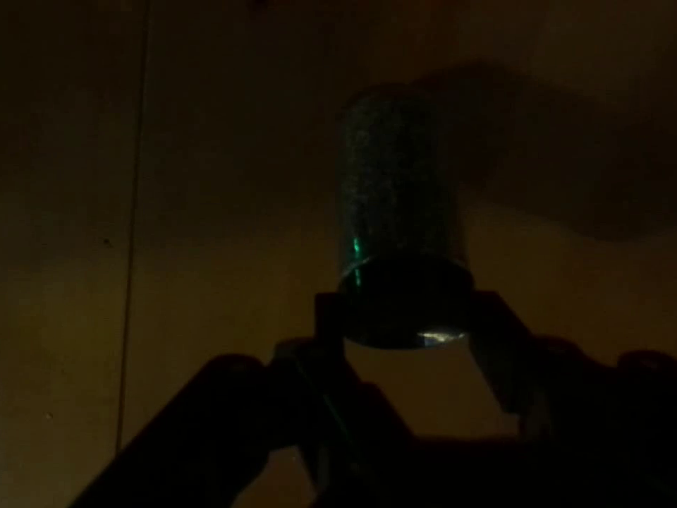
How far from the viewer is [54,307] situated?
0.276 m

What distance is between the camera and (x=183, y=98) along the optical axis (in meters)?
0.223

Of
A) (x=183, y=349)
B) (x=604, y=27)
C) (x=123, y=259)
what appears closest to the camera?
(x=604, y=27)

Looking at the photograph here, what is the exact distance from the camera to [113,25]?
0.697 feet

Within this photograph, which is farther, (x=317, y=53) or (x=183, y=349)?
(x=183, y=349)

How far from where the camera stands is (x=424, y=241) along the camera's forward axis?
0.159 m

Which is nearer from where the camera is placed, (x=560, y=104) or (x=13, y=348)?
(x=560, y=104)

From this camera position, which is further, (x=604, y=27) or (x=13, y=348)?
(x=13, y=348)

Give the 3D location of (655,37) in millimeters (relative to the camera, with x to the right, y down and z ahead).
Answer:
(121, -83, 205)

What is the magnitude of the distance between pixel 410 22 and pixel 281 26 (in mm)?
51

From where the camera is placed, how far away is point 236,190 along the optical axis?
0.789 ft

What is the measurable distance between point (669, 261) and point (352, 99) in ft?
0.540

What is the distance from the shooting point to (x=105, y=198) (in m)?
0.246

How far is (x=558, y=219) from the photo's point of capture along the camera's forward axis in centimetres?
23.8

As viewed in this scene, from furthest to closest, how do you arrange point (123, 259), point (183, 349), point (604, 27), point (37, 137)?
point (183, 349), point (123, 259), point (37, 137), point (604, 27)

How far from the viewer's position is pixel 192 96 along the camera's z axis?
0.222 meters

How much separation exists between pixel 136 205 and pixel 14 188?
61 millimetres

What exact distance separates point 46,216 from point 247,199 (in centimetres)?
10.3

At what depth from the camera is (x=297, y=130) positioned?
0.227m

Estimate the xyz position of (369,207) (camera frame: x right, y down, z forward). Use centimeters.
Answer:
(1.0, -1.5, 16.8)

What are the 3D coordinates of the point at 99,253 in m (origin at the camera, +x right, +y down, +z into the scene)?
(-0.122, 0.000, 0.260)

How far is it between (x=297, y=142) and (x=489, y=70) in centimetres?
8.4

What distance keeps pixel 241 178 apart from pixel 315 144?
3.8 centimetres
